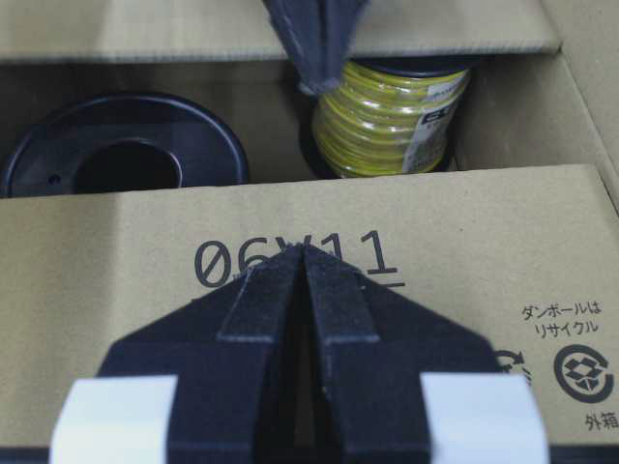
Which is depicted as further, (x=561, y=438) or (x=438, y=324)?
(x=561, y=438)

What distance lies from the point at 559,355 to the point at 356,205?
0.07m

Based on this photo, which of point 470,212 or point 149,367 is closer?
point 149,367

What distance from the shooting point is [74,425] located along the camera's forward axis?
0.256ft

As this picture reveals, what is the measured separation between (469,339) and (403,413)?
2.3 centimetres

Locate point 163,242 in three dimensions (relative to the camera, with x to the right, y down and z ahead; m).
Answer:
(-0.037, 0.000, 0.164)

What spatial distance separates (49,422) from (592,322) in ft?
0.44

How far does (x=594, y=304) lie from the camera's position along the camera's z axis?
16.6 centimetres

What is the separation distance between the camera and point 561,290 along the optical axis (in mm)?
168

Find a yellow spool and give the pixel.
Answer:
(387, 115)

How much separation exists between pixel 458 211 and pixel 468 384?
0.10 metres

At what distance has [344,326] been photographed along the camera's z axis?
4.13 inches

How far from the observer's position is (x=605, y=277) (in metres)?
0.17

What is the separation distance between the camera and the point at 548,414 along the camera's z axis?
0.491ft

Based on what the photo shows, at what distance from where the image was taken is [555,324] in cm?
16.2

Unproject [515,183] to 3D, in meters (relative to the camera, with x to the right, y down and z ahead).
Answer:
(0.062, -0.017, 0.187)

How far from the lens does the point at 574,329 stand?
16.2 centimetres
